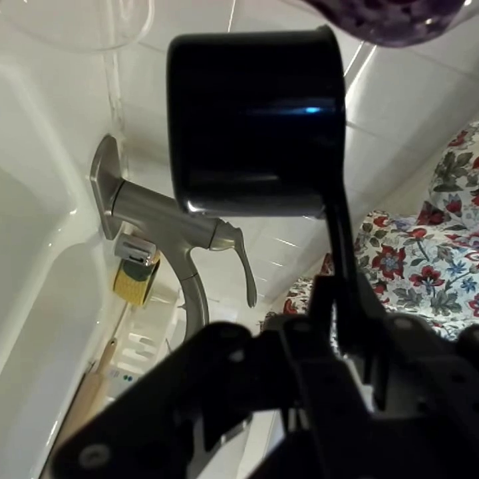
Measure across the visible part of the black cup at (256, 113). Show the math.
Real span ≈ 5.9 cm
Edge pixels: (253, 33), (260, 215)
Span in the image = √((260 - 253)² + (215 - 33)²) = 182 px
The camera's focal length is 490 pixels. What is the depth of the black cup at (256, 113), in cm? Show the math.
Distance = focal length · real span / span in the image = 490 · 5.9 / 182 = 15.9 cm
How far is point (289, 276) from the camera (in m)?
0.919
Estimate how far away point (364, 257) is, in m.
0.574
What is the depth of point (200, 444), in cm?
11.2
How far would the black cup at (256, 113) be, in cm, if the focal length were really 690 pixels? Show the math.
Distance = focal length · real span / span in the image = 690 · 5.9 / 182 = 22.4 cm
